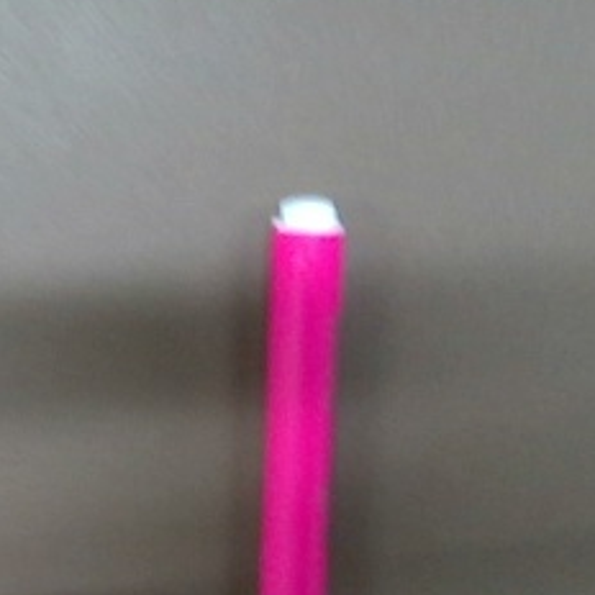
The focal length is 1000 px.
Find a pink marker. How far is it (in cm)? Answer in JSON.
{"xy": [303, 270], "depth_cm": 21.3}
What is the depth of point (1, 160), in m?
0.211
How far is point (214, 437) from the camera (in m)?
0.230
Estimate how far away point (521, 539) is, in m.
0.241
